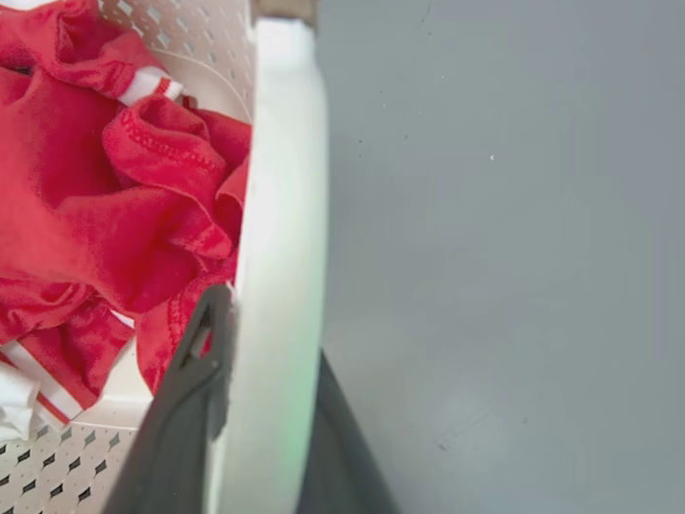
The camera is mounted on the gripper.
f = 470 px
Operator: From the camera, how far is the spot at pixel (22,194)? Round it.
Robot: 13 centimeters
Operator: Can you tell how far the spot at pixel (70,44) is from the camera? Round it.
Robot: 15 centimeters
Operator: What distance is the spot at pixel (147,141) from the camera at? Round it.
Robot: 15 centimeters
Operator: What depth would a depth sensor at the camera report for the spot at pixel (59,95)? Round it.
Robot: 14 centimeters
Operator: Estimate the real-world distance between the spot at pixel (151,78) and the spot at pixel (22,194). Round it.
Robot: 6 centimeters
